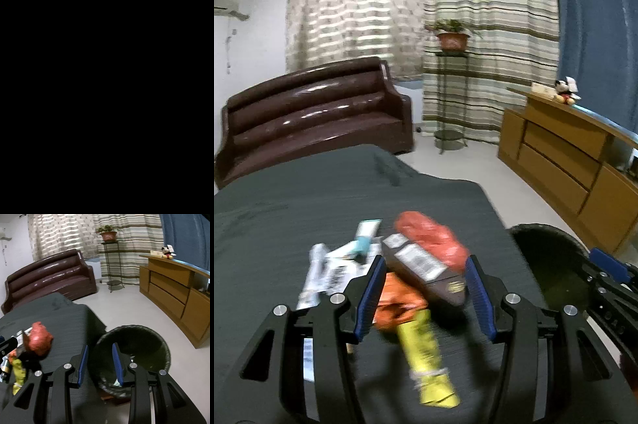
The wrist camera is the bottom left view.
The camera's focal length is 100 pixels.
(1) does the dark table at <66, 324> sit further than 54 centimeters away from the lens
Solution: Nope
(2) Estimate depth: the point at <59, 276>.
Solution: 167.4 centimeters
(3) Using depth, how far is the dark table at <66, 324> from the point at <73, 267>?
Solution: 198.3 centimeters
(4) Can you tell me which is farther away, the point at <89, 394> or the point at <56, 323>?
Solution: The point at <56, 323>
